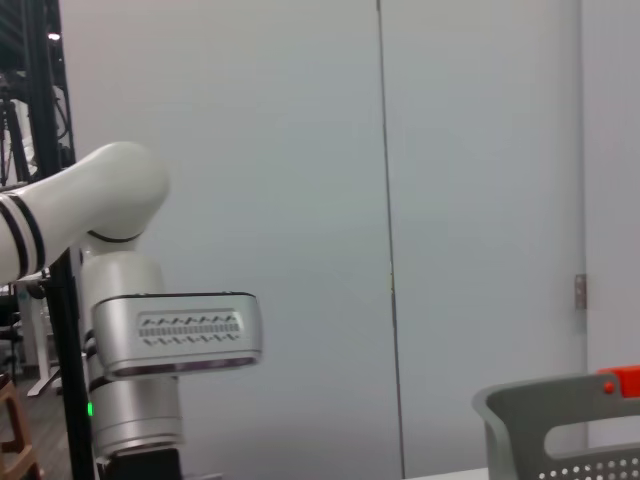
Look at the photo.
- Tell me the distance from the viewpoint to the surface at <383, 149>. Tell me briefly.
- Estimated at 74.9 cm.
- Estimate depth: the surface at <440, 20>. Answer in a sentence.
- The surface at <440, 20> sits about 73.3 cm away.
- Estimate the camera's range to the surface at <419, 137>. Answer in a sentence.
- That's 74.9 cm.
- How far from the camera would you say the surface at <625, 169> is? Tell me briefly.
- About 66.7 cm from the camera.
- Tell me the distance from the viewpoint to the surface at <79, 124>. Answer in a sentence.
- It's 73.2 cm away.
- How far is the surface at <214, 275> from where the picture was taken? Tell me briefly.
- 76.0 cm from the camera.
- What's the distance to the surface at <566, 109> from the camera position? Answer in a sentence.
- It's about 74.7 cm away.
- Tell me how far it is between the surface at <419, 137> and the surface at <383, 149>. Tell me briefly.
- Close to 4.7 cm.
